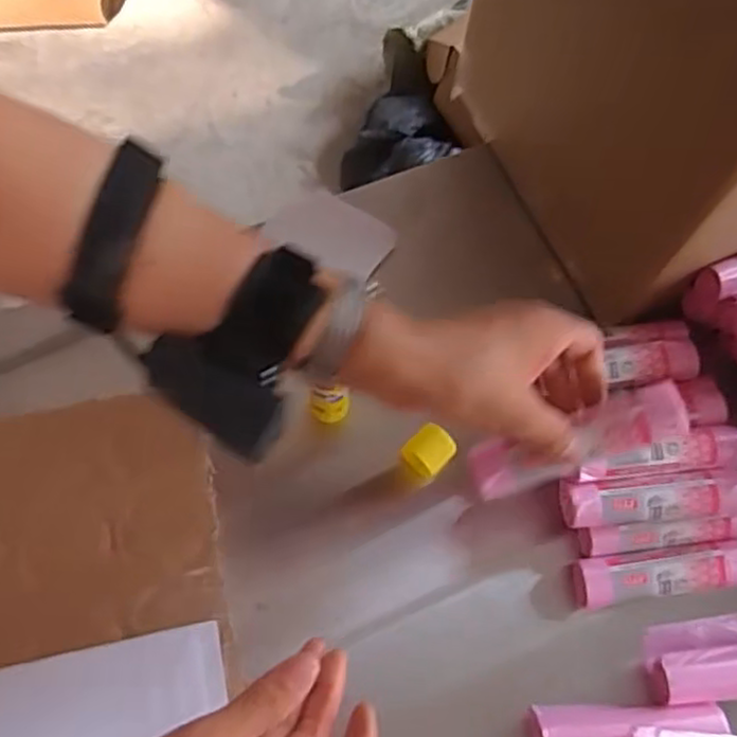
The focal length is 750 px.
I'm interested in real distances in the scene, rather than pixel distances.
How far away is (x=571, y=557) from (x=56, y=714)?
368 mm

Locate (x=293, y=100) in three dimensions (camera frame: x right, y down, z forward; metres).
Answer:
(-0.126, -0.450, 1.278)

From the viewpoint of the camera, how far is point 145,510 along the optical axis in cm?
52.8

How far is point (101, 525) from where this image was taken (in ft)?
1.714

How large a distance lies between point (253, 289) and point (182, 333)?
3.9 centimetres

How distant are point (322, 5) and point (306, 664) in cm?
129.8

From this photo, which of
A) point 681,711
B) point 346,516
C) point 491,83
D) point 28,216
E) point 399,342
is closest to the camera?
point 28,216

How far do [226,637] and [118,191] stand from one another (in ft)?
1.036

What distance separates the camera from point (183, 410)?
1.156 feet

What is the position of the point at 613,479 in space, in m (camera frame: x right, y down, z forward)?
(0.167, 0.076, 0.513)

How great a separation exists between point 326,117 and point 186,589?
0.950 m

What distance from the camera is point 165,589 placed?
510 mm

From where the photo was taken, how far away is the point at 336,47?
1329 millimetres

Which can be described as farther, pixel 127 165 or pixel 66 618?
pixel 66 618

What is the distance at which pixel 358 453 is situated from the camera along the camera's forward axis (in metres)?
0.734

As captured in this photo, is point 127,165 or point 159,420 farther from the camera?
point 159,420

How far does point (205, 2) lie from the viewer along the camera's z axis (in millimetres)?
1341

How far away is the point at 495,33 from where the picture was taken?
623 mm

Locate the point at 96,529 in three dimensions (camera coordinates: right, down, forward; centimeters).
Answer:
(-18.9, 11.3, 52.2)

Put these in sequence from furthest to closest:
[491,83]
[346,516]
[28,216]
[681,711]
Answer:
[346,516] → [491,83] → [681,711] → [28,216]

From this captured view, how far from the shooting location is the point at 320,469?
29.09 inches

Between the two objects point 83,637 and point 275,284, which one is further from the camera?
point 83,637

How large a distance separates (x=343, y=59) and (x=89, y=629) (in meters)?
1.100
